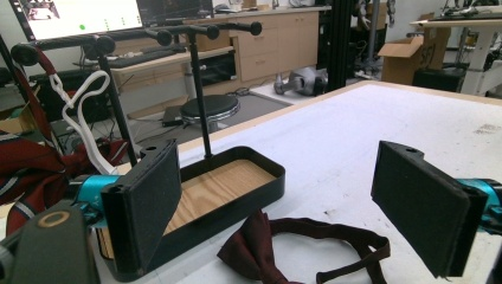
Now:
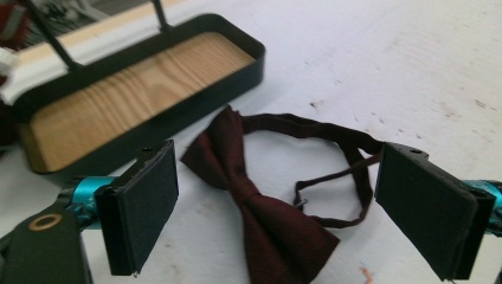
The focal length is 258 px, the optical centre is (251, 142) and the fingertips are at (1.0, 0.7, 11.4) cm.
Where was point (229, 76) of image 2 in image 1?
[256, 189]
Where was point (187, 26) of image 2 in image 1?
[225, 155]
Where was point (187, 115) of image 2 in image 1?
[224, 220]
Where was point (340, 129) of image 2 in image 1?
[349, 229]
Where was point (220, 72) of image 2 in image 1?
[250, 188]
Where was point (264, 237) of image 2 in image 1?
out of view
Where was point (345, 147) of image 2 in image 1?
[356, 245]
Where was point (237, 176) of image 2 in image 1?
[267, 264]
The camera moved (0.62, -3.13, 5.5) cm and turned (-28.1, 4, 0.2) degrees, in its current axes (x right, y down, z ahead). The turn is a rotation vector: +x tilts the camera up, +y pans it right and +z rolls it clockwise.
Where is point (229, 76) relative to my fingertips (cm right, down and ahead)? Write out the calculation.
Match in image 1: (256, 189)
Lens distortion: small
Corrected for the turn = (256, 189) rotated by (28.1, -4, -0.2) degrees = (237, 59)
Disparity in y = 59 - 76 = -17 px
Pixels from centre = 59 - 142 = -83 px
Depth = (focal length × move down - pixels from centre × move ahead) / disparity = (258 × (-3.13) - (-83) × 5.5) / (-17) = (-807.54 - (-456.5)) / (-17) = -351.04 / (-17) = 20.6 cm
Right of the camera = (x - centre x) × depth / focal length = (229 - 251) × 20.6 / 258 = -1.8 cm
Down from the camera = (y - centre y) × depth / focal length = (76 - 142) × 20.6 / 258 = -5.3 cm
Offset = (right, down, depth) - fingertips = (-1.8, -5.3, 20.6) - (1.0, 0.7, 11.4) = (-2.8, -6.0, 9.2) cm
Would the fingertips close on that exact spot? no
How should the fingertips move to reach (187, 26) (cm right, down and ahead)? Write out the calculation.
Match in image 1: (225, 155)
Lens distortion: small, but the point shifts too little to triangulate reliably
Depth by eye ≈ 26.5 cm
Right of the camera = (x - centre x) × depth / focal length = (187 - 251) × 26.5 / 258 = -6.6 cm
Down from the camera = (y - centre y) × depth / focal length = (26 - 142) × 26.5 / 258 = -11.9 cm
Offset = (right, down, depth) - fingertips = (-6.6, -11.9, 26.5) - (1.0, 0.7, 11.4) = (-7.6, -12.6, 15.1) cm
Would the fingertips close on that exact spot? no
